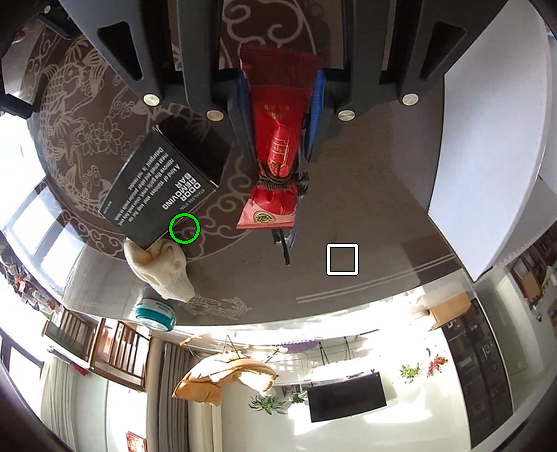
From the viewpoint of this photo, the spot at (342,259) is 9.3 in away.
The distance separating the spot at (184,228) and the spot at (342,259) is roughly 6.9 in.
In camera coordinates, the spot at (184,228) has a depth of 7.5 in.
